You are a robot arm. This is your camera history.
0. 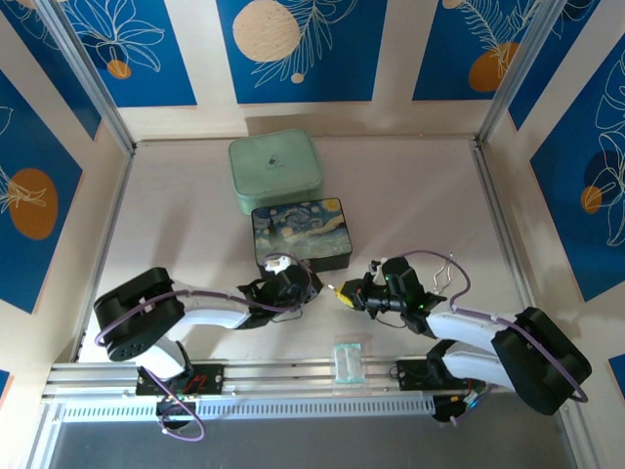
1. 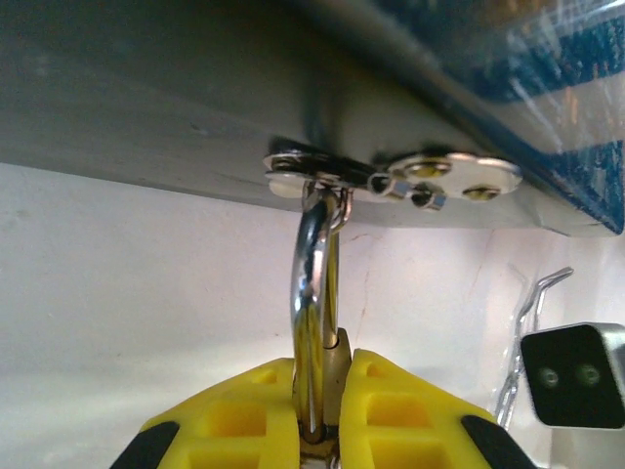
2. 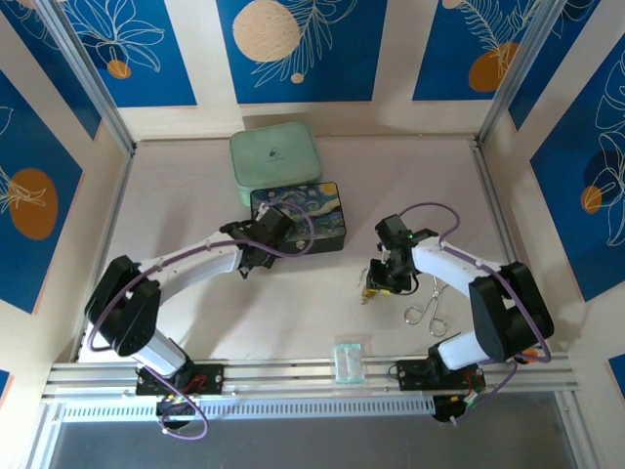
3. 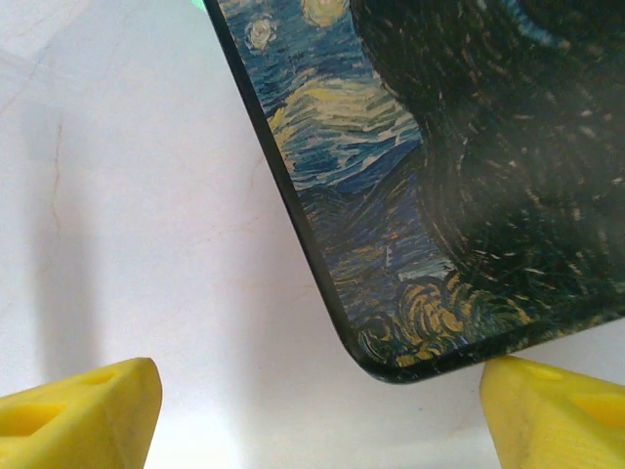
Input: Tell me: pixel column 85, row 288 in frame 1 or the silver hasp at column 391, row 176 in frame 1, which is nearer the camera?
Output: silver hasp at column 391, row 176 in frame 1
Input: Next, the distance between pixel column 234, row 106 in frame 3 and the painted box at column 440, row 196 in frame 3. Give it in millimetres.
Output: 168
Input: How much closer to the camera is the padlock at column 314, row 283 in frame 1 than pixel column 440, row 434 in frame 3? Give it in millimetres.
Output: 109
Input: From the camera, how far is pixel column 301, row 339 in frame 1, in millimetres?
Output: 62
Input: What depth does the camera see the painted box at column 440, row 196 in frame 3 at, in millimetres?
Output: 92
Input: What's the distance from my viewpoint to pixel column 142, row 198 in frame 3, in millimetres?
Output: 256
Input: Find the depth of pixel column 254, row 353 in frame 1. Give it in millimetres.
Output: 130
